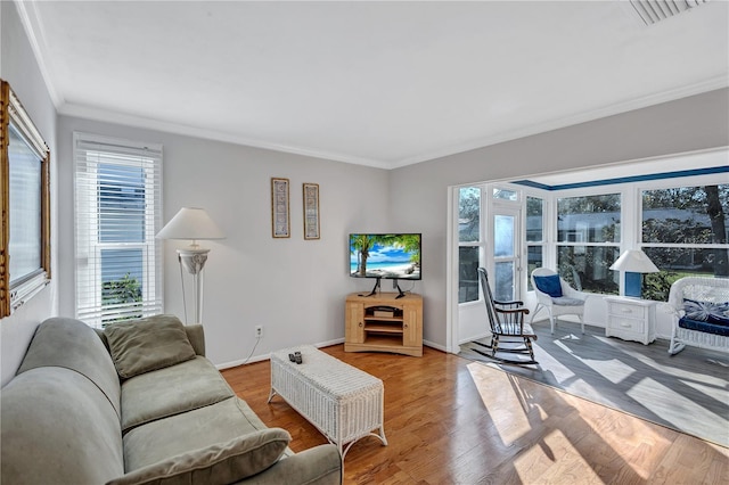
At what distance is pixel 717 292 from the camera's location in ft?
13.2

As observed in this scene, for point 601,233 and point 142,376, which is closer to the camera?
point 142,376

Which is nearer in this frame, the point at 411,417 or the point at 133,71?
the point at 133,71

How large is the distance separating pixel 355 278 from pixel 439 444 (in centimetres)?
251

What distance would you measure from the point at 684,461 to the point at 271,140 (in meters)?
4.13

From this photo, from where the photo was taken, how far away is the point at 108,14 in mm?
1617

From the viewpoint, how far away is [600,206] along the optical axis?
5.41m

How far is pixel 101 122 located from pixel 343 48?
231 cm

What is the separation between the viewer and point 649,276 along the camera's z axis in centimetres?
487

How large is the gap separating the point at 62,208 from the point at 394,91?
2737 millimetres

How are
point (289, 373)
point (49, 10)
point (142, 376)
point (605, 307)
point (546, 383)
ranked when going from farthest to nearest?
point (605, 307), point (546, 383), point (289, 373), point (142, 376), point (49, 10)

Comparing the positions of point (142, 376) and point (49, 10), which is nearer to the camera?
point (49, 10)

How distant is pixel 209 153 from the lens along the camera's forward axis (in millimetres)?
3375

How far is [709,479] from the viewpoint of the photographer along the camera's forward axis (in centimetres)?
193

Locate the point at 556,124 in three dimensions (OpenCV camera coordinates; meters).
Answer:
(1.69, -1.04, 3.00)

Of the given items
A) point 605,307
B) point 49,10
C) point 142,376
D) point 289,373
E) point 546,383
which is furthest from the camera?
point 605,307

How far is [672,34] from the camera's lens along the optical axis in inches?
69.4

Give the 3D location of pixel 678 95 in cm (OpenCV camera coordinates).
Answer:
(218, -102, 237)

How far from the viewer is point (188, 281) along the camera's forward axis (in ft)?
10.7

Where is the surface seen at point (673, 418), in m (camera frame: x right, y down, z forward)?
(2.31, 1.32, 2.55)

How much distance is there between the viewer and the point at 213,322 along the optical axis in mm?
3387

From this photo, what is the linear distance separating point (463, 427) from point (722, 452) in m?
1.59

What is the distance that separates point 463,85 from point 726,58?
1.48m
